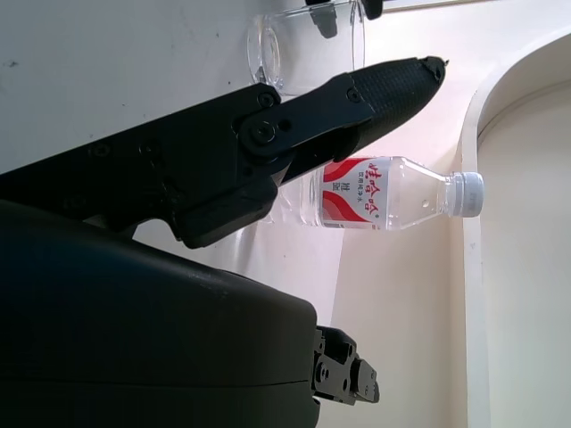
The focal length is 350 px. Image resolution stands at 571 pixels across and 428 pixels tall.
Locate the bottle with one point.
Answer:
(384,193)

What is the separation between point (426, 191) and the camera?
0.27 m

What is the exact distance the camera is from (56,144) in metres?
0.14

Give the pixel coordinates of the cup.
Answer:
[308,45]
